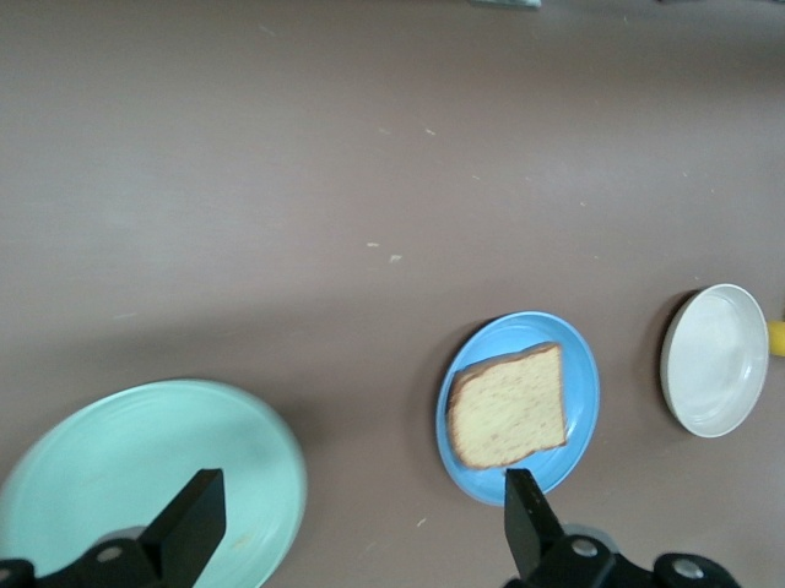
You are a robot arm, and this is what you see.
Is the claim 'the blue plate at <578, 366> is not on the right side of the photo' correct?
no

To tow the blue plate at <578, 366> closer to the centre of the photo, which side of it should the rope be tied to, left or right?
left

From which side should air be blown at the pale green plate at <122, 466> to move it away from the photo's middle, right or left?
right

